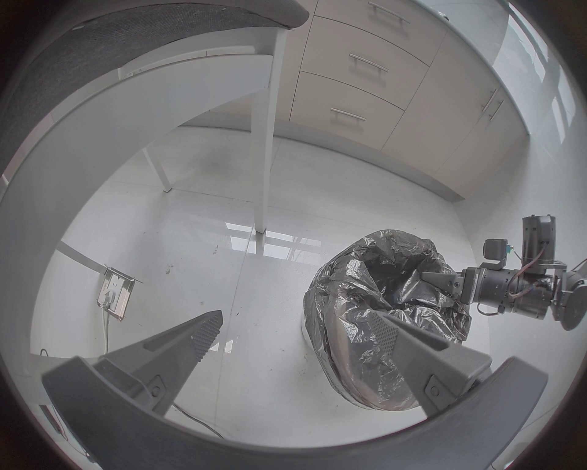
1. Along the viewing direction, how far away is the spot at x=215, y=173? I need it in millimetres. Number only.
525
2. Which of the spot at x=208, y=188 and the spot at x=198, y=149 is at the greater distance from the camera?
spot at x=198, y=149
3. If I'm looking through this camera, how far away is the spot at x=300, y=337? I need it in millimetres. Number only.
327
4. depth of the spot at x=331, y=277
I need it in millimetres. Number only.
159
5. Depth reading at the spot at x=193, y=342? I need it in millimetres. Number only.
62
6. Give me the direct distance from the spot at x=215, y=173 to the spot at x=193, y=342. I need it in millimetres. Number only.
592
